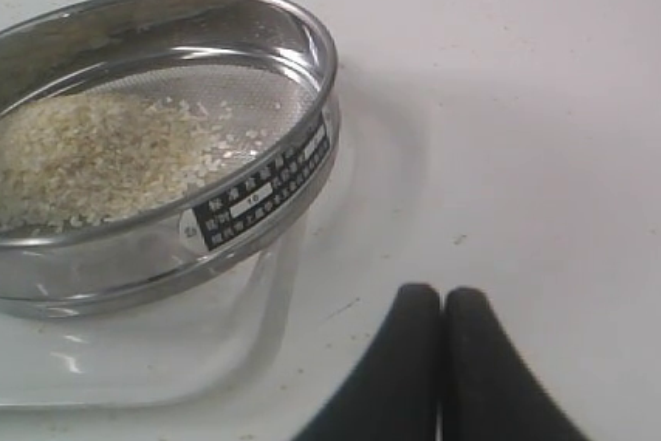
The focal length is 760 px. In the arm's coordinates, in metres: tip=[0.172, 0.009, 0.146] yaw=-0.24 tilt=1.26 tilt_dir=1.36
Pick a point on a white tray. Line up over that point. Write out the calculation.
White tray: pixel (121, 367)
Spot straight below the gripper: below the picture
Offset right in the picture ≈ -0.135 m
Offset up in the picture ≈ 0.109 m
Picture right, in the arm's axes = (cos(yaw), sin(yaw)) = (cos(-0.24), sin(-0.24)) = (0.971, -0.238)
Picture up, in the arm's axes = (-sin(yaw), cos(yaw)) = (0.238, 0.971)
Move = offset right × picture right + offset up × picture up = -0.135 × (0.971, -0.238) + 0.109 × (0.238, 0.971) = (-0.105, 0.138) m
Target = tip + move = (0.172, 0.009) + (-0.105, 0.138) = (0.067, 0.147) m
Length of the move = √((-0.105)² + 0.138²) = 0.173 m
Already lined up (within 0.02 m)? 0.173 ≥ 0.02, so no
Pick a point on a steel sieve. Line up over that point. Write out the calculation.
Steel sieve: pixel (245, 17)
Spot straight below the gripper: below the picture
Offset right in the picture ≈ -0.118 m
Offset up in the picture ≈ 0.313 m
Picture right, in the arm's axes = (cos(yaw), sin(yaw)) = (cos(-0.24), sin(-0.24)) = (0.971, -0.238)
Picture up, in the arm's axes = (-sin(yaw), cos(yaw)) = (0.238, 0.971)
Move = offset right × picture right + offset up × picture up = -0.118 × (0.971, -0.238) + 0.313 × (0.238, 0.971) = (-0.040, 0.332) m
Target = tip + move = (0.172, 0.009) + (-0.040, 0.332) = (0.132, 0.341) m
Length of the move = √((-0.040)² + 0.332²) = 0.334 m
Already lined up (within 0.02 m)? 0.334 ≥ 0.02, so no
